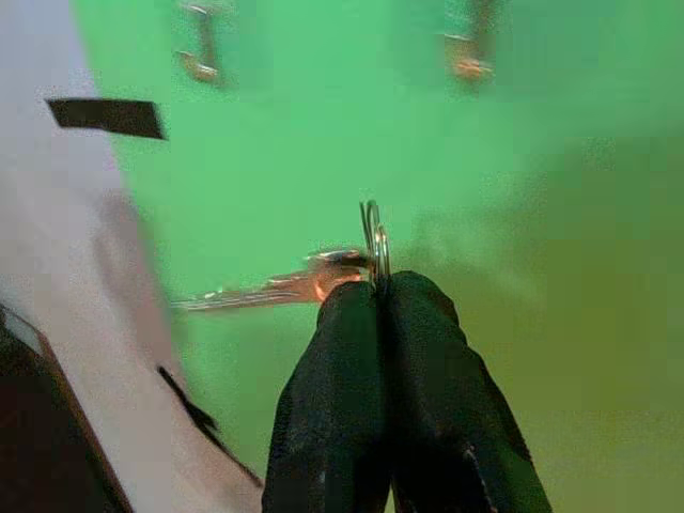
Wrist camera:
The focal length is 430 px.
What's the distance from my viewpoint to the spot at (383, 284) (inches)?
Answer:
3.8 in.
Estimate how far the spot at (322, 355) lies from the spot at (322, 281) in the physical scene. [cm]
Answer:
4.7 cm.
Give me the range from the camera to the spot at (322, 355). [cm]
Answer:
7.0 cm.
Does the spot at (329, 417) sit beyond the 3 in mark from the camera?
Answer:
No.
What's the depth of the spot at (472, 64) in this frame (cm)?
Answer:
10.6 cm.
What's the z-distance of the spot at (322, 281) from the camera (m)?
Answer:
0.116 m.
